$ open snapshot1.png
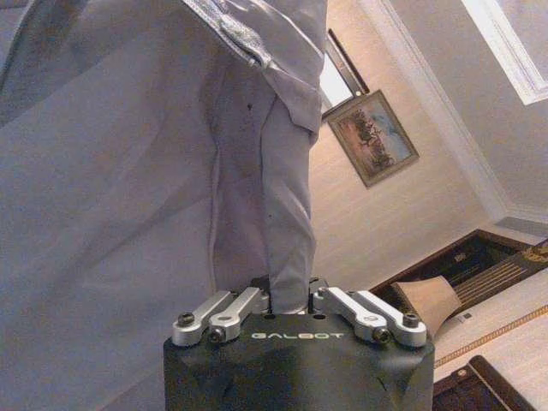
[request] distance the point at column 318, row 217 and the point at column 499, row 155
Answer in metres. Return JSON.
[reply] {"answer_m": 1.81}
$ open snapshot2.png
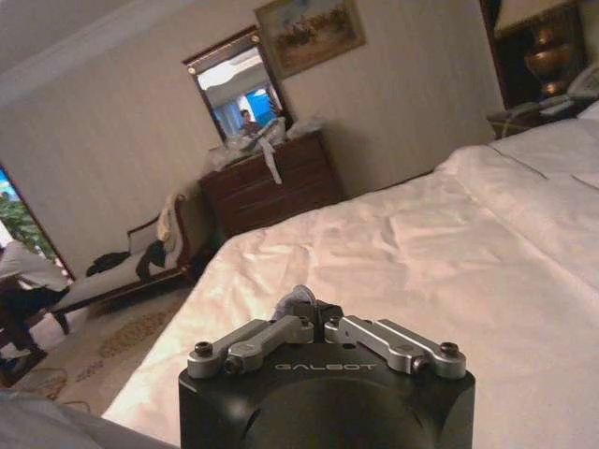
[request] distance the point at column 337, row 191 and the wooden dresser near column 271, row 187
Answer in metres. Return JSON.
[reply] {"answer_m": 0.57}
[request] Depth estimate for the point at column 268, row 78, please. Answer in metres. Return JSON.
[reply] {"answer_m": 3.37}
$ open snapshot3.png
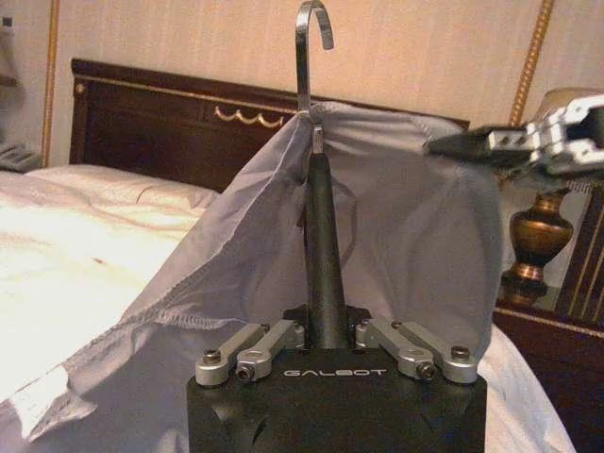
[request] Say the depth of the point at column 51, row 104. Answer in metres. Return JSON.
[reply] {"answer_m": 2.04}
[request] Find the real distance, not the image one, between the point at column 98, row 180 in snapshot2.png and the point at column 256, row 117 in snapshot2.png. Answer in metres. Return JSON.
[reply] {"answer_m": 1.88}
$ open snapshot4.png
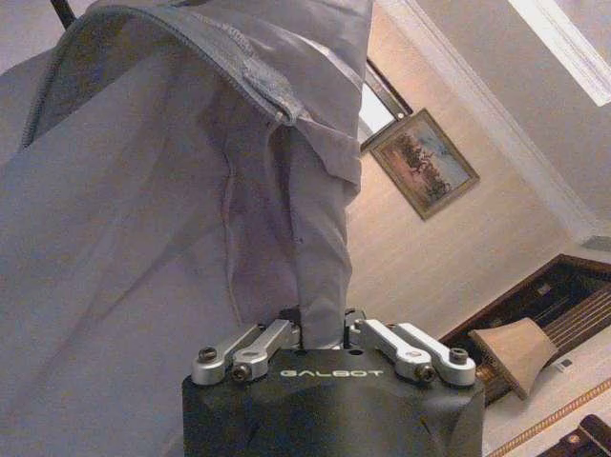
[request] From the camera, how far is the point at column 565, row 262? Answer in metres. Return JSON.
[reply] {"answer_m": 3.11}
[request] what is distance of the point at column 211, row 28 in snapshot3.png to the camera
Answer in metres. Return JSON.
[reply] {"answer_m": 1.81}
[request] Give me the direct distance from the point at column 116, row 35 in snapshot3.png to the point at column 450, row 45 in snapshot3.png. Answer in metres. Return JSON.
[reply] {"answer_m": 1.65}
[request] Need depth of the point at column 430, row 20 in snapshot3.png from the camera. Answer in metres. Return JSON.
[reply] {"answer_m": 1.60}
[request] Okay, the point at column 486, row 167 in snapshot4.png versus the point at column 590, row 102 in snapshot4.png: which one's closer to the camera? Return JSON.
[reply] {"answer": "point at column 590, row 102 in snapshot4.png"}
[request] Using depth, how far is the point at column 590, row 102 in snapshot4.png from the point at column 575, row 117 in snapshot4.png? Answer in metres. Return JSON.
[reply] {"answer_m": 0.21}
